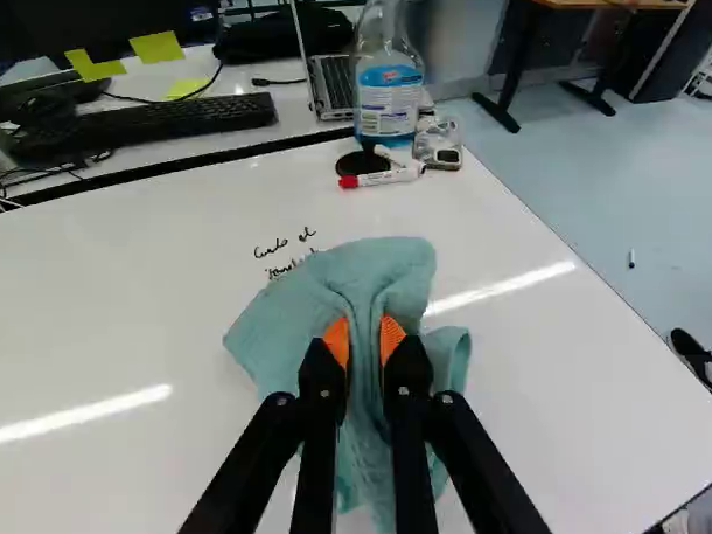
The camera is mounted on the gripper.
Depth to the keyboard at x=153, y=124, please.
Estimated at 19.6in.
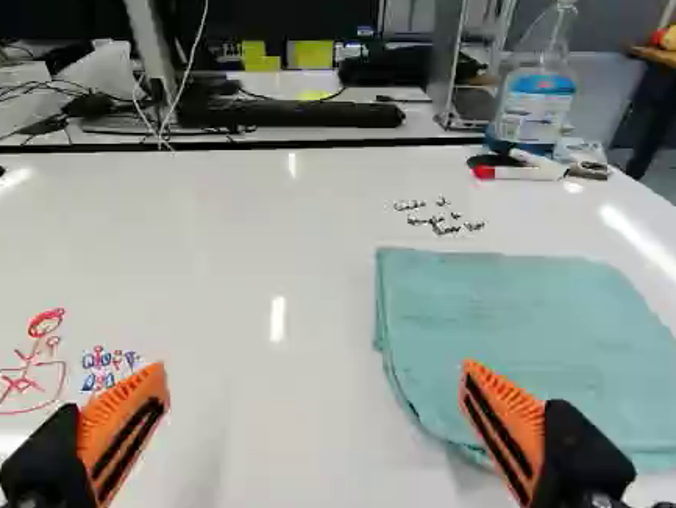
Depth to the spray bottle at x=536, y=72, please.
Estimated at 24.0in.
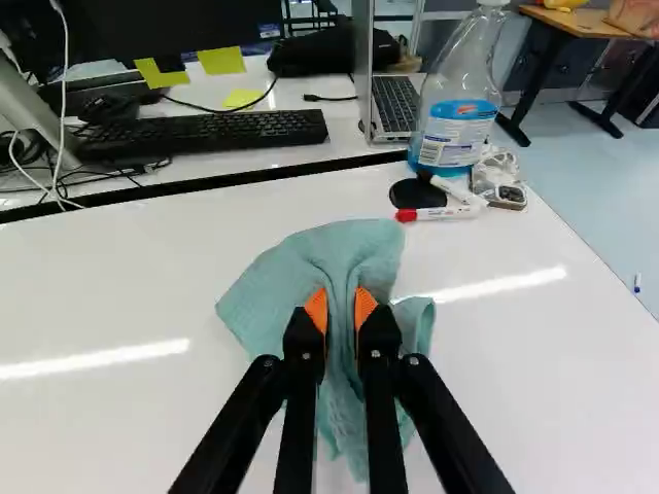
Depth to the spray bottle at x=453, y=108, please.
Estimated at 12.9in.
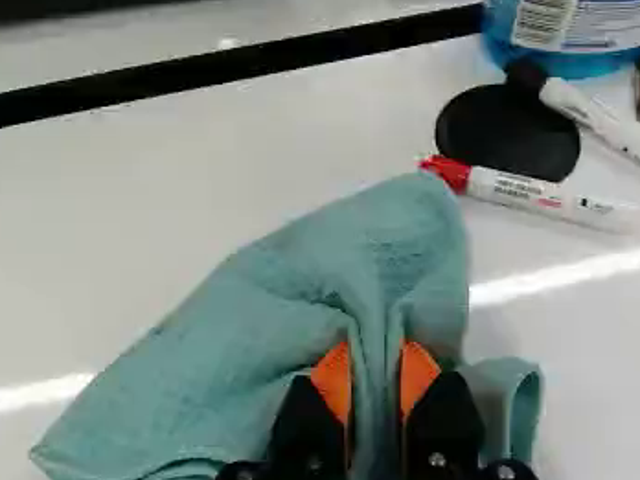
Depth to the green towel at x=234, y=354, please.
Estimated at 7.3in.
